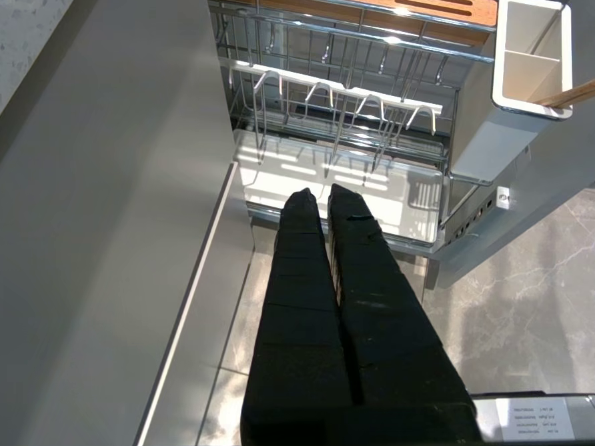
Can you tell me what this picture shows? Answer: Your two black gripper fingers point down towards an open pull-out cabinet with metal wire racks and a white plastic holder, above a tiled floor.
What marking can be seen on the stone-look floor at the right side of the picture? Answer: Thin, pale veins
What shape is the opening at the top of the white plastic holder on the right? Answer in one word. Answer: Rectangular
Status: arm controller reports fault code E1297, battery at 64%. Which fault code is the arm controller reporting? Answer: The arm controller is reporting fault code E1297.
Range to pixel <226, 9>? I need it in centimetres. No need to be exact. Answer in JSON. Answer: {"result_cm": 51}
